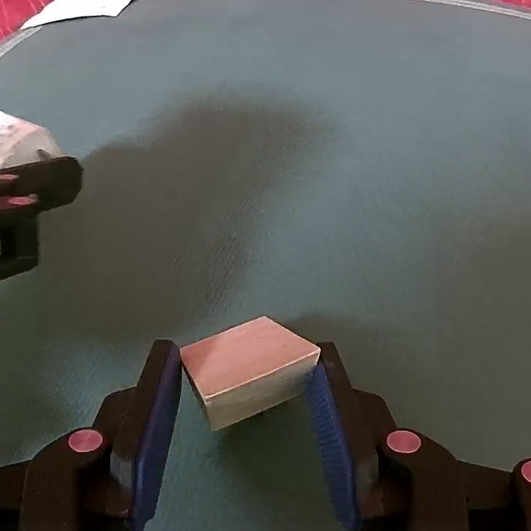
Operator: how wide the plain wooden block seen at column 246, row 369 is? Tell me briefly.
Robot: It measures about 3.1 centimetres.
